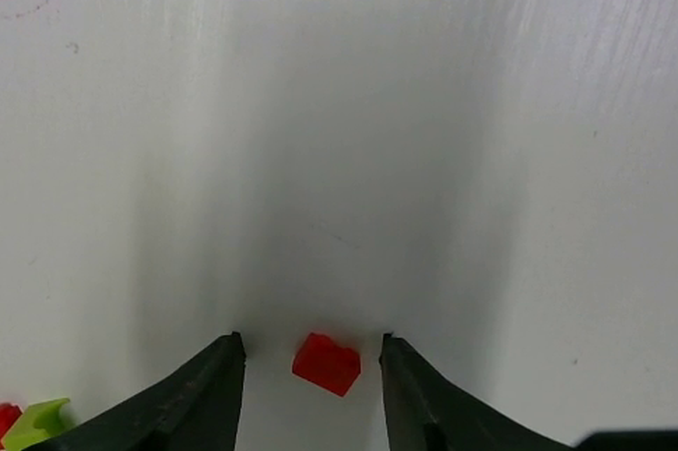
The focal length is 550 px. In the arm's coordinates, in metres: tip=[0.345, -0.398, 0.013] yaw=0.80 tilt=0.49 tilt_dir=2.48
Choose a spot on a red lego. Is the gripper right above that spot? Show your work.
Red lego: at (332, 365)
Going straight down, the gripper lands at: (310, 349)
Error right in the picture ≈ 0.006 m
Error up in the picture ≈ -0.003 m
Picture right, in the arm's axes = (cos(yaw), sin(yaw)) = (cos(0.80), sin(0.80)) = (0.697, 0.717)
Picture up, in the arm's axes = (-sin(yaw), cos(yaw)) = (-0.717, 0.697)
Move = error right × picture right + error up × picture up = 0.006 × (0.697, 0.717) + (-0.003) × (-0.717, 0.697) = (0.006, 0.002) m
Target = tip + move = (0.345, -0.398) + (0.006, 0.002) = (0.351, -0.396) m
Distance to move = √(0.006² + 0.002²) = 0.006 m
Lined up (within 0.02 m)? 0.006 < 0.02, so yes
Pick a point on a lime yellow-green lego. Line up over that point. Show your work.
Lime yellow-green lego: at (42, 420)
Going straight down, the gripper lands at: (310, 349)
Error right in the picture ≈ -0.075 m
Error up in the picture ≈ -0.020 m
Picture right, in the arm's axes = (cos(yaw), sin(yaw)) = (cos(0.80), sin(0.80)) = (0.697, 0.717)
Picture up, in the arm's axes = (-sin(yaw), cos(yaw)) = (-0.717, 0.697)
Move = error right × picture right + error up × picture up = -0.075 × (0.697, 0.717) + (-0.020) × (-0.717, 0.697) = (-0.038, -0.068) m
Target = tip + move = (0.345, -0.398) + (-0.038, -0.068) = (0.307, -0.466) m
Distance to move = √((-0.038)² + (-0.068)²) = 0.078 m
Lined up to begin with (within 0.02 m)? 0.078 ≥ 0.02, so no
